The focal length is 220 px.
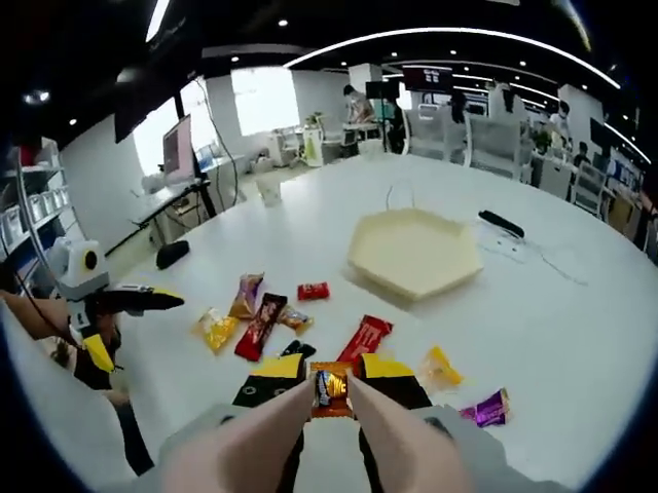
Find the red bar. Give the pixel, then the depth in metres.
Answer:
(361,337), 0.215 metres

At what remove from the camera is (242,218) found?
54.0 cm

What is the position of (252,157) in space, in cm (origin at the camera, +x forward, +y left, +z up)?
(434.8, 181.1, 221.5)

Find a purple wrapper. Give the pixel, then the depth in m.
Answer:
[485,408], 0.123 m

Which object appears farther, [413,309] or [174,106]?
[174,106]

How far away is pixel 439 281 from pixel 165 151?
3.481 ft

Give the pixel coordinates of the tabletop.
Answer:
[576,339]

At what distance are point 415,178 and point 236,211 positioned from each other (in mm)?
564

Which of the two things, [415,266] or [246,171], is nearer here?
[415,266]

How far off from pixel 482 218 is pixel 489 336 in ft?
0.960

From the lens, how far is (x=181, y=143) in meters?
0.558

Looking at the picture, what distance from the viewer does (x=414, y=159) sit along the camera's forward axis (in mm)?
860

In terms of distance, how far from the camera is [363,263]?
1.052 feet

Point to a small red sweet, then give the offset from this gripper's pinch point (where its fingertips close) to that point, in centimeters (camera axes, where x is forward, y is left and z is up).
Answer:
[313, 291], offset (15.1, 3.6, 0.9)

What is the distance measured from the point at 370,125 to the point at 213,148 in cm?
315.8

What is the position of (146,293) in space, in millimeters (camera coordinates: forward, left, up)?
(207, 245, -50)

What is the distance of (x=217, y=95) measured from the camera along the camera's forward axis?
10.362 feet

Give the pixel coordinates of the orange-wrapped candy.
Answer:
[329,388]

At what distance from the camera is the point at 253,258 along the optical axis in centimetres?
37.9

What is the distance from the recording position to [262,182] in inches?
21.17

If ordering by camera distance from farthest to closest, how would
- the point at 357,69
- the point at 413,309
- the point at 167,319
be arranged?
1. the point at 357,69
2. the point at 167,319
3. the point at 413,309

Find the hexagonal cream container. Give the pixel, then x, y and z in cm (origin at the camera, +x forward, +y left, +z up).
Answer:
[415, 252], at (32.7, -13.2, 0.5)

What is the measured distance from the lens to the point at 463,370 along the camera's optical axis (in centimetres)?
17.3
